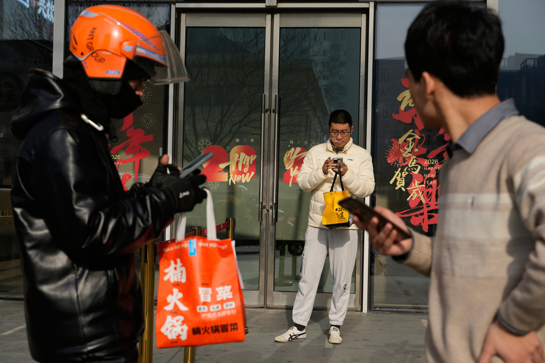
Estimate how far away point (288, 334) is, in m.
6.465
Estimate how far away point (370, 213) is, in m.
1.963
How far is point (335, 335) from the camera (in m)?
6.478
